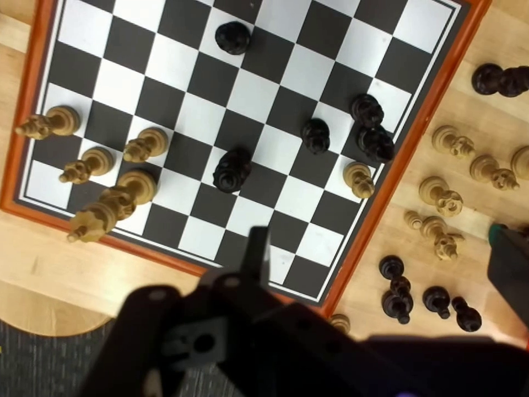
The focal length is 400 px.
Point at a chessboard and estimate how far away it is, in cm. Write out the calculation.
Position in the image: (127, 62)
Edge pixels: (30, 45), (410, 157)
Size in the image = √((410 - 30)² + (157 - 45)²) = 396 px
True size ≈ 37.4 cm
Depth = focal length · true size / size in the image = 400 · 37.4 / 396 = 37.8 cm
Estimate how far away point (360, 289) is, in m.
0.47
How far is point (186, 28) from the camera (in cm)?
36.3
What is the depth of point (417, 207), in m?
0.44
